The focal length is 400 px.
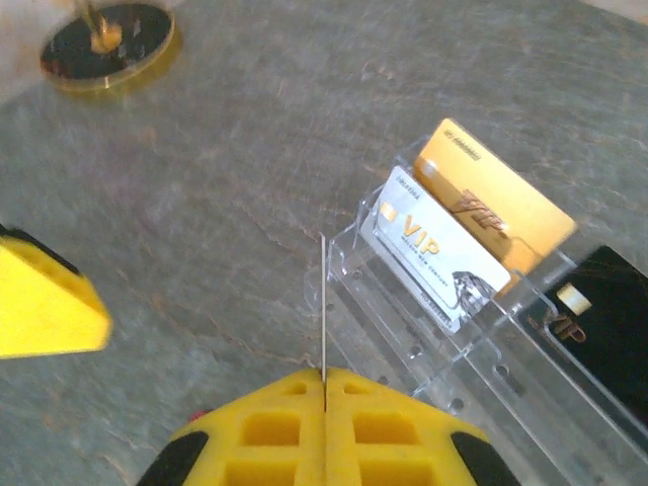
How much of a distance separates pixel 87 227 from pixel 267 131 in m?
0.18

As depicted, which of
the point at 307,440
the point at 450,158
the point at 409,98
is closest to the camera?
the point at 307,440

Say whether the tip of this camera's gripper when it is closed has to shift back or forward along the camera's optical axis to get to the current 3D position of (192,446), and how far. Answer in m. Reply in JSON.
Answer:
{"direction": "back", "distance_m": 0.034}

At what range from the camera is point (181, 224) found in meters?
0.33

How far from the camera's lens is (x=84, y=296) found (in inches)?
7.42

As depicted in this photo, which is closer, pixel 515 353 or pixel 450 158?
pixel 450 158

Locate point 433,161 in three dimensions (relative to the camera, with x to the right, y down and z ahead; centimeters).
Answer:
(5.9, -4.3, 22.0)

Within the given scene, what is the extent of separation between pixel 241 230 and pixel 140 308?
0.317ft

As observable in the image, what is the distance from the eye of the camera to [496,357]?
253mm

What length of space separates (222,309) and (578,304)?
224 mm

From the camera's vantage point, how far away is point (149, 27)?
440 millimetres

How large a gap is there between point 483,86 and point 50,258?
369mm

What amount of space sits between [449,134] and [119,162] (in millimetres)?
309

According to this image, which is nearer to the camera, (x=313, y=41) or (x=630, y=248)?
(x=630, y=248)

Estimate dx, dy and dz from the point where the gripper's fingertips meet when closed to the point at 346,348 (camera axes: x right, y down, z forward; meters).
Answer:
(0.012, 0.039, 0.175)

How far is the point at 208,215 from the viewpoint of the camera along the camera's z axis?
333mm

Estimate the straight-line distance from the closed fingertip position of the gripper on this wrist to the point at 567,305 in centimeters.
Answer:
13.7

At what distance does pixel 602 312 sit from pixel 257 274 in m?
0.22

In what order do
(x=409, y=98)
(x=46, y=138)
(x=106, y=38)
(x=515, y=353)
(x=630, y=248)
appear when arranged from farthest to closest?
1. (x=106, y=38)
2. (x=46, y=138)
3. (x=409, y=98)
4. (x=630, y=248)
5. (x=515, y=353)

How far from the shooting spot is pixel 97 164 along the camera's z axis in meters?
0.38

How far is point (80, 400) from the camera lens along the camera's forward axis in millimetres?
270

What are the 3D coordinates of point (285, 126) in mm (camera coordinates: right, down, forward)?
(-41, -107, 374)

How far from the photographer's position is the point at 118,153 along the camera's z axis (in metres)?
0.38

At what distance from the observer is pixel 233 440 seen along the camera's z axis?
6.2cm

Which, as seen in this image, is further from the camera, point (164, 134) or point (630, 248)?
point (164, 134)

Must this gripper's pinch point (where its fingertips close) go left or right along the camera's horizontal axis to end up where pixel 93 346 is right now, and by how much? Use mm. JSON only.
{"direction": "left", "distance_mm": 112}

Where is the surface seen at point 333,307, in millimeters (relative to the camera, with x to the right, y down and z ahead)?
(4, 48, 283)
